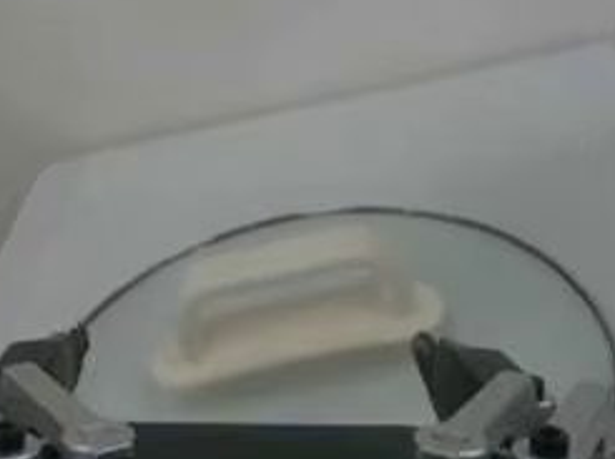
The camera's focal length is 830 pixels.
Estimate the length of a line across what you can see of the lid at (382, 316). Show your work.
Physical size ≈ 27.0 cm
Edge pixels: (95, 312), (604, 320)
Size in the image = √((604 − 95)² + (320 − 312)²) = 509 px
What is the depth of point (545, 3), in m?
0.646
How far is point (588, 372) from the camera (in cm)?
34.5
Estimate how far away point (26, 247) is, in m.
0.593
